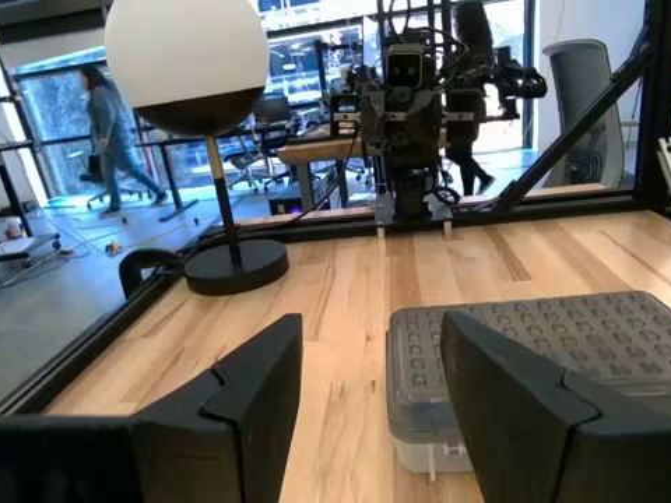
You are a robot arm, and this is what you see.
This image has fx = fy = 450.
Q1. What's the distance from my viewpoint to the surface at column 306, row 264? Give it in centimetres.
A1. 66.9 centimetres

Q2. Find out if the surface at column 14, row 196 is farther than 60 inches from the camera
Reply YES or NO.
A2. YES

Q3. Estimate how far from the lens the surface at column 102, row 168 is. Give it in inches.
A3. 174.5 inches

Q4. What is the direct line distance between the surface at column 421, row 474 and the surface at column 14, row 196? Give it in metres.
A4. 4.344 metres

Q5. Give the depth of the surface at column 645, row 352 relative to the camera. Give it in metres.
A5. 0.281 metres

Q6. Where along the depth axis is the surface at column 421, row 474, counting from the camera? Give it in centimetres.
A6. 28.9 centimetres

